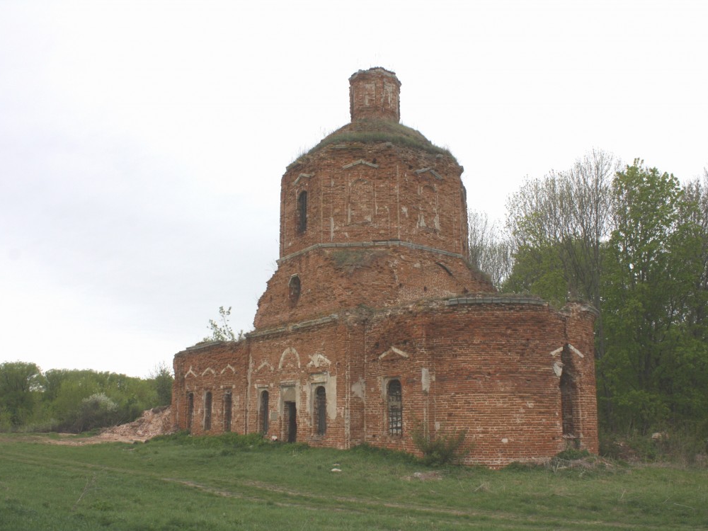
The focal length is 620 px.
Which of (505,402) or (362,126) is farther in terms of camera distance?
(362,126)

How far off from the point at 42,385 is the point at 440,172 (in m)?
43.9

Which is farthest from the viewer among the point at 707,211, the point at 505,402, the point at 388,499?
the point at 707,211

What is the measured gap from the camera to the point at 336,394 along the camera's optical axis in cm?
1582

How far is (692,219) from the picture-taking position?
878 inches

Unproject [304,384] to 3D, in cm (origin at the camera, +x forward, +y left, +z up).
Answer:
(1709, 137, -325)

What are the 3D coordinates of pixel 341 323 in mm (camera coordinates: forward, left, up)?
(16081, 319, -1508)

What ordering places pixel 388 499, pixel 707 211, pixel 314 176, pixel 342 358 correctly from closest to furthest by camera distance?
pixel 388 499 → pixel 342 358 → pixel 314 176 → pixel 707 211

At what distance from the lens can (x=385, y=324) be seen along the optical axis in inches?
610

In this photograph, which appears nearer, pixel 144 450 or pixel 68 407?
pixel 144 450

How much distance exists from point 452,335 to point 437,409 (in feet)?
5.42

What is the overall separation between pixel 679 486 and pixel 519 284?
16.8 meters

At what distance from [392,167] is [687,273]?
11.1 metres

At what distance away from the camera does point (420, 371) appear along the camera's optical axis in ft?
46.2

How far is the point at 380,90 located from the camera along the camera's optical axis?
21604 millimetres

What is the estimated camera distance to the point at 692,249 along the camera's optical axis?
69.2ft

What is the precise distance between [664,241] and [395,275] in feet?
35.1

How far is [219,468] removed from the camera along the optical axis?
47.0 ft

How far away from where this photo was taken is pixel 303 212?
19557 millimetres

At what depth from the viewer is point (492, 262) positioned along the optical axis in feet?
107

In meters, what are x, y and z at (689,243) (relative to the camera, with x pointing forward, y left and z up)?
(21.12, -11.44, 0.76)

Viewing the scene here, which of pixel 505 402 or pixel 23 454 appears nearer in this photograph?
pixel 505 402

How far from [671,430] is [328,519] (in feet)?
44.7
